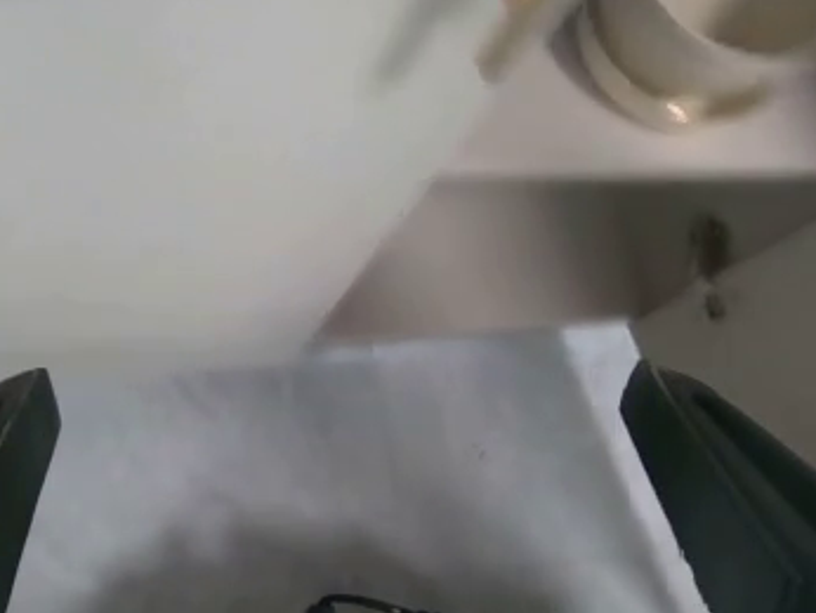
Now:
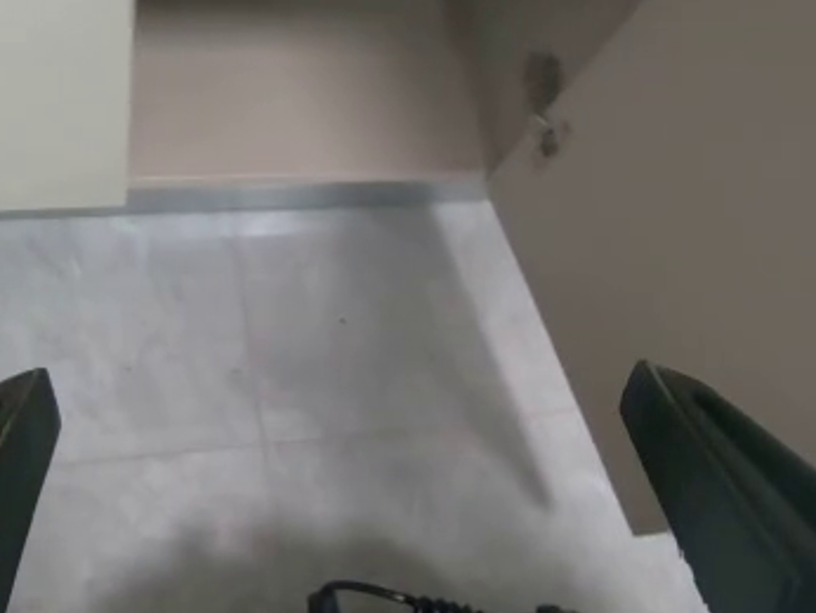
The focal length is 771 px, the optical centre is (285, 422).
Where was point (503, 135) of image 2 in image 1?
[655, 281]
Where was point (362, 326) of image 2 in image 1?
[499, 459]
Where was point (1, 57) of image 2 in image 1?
[244, 279]
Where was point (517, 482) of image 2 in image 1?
out of view
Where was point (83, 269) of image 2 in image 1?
[233, 411]
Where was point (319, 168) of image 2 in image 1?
[481, 320]
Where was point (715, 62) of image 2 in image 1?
out of view
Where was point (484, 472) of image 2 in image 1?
[619, 605]
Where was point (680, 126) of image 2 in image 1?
out of view
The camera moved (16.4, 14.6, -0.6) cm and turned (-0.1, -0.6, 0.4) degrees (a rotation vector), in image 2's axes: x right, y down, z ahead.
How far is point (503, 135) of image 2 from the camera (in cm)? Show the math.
Match in image 1: (655, 281)
Lens distortion: small
Corrected for the turn = (655, 281) rotated by (0.1, 0.6, -0.4) degrees = (664, 276)
Parallax in x = 664 − 503 = 161 px
Pixels from centre = 664 − 285 = 379 px
Depth = (focal length × move right − pixels from centre × move ahead) ÷ parallax = (771 × 16.4 − 379 × (-0.6)) ÷ 161 = (12644.4 − (-227.4)) ÷ 161 = 12871.8 ÷ 161 = 79.9 cm
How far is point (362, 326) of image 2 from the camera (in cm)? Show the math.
Match in image 1: (499, 459)
Lens distortion: small
Corrected for the turn = (499, 459) rotated by (0.1, 0.6, -0.4) degrees = (508, 456)
Parallax in x = 508 − 362 = 146 px
Pixels from centre = 508 − 285 = 223 px
Depth = (focal length × move right − pixels from centre × move ahead) ÷ parallax = (771 × 16.4 − 223 × (-0.6)) ÷ 146 = (12644.4 − (-133.8)) ÷ 146 = 12778.2 ÷ 146 = 87.5 cm
